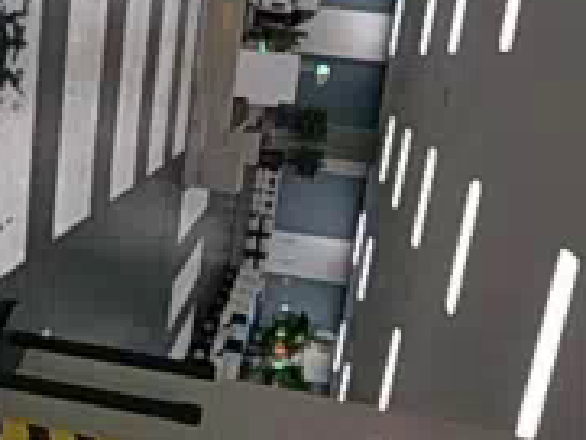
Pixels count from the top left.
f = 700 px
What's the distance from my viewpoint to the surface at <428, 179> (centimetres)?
873.4
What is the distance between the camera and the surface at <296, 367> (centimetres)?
1138.1
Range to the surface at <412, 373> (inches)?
312.0
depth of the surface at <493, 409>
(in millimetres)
5192
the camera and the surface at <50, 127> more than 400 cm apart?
no
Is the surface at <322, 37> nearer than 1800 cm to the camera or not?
yes
